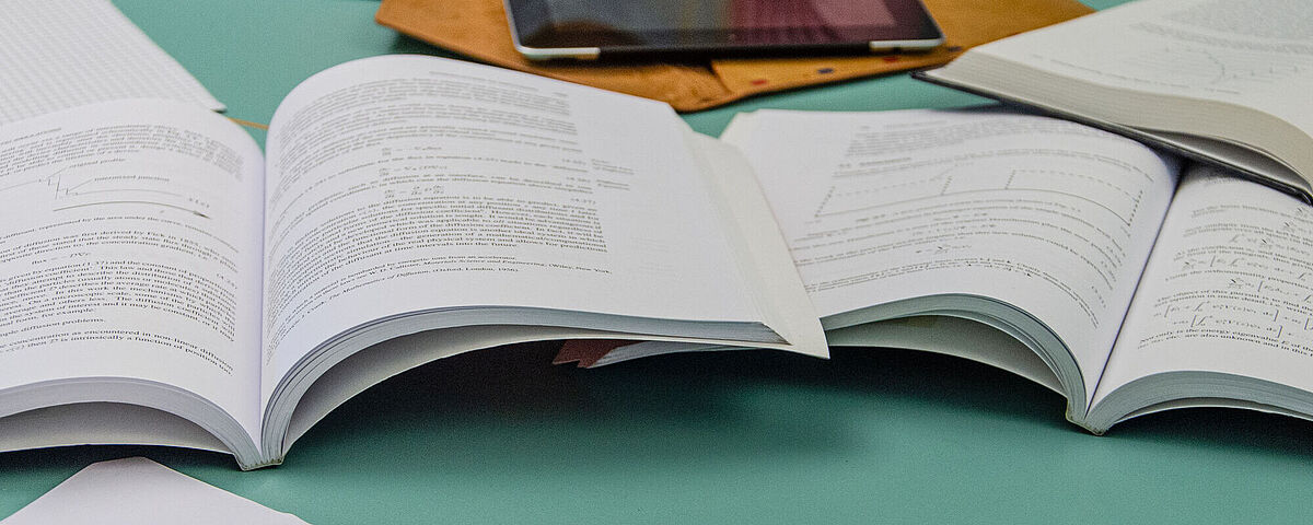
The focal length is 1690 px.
Operator: How far away does the curved page at 480,205 sit from the point where this was shot, in cm?
Robot: 57.2 centimeters.
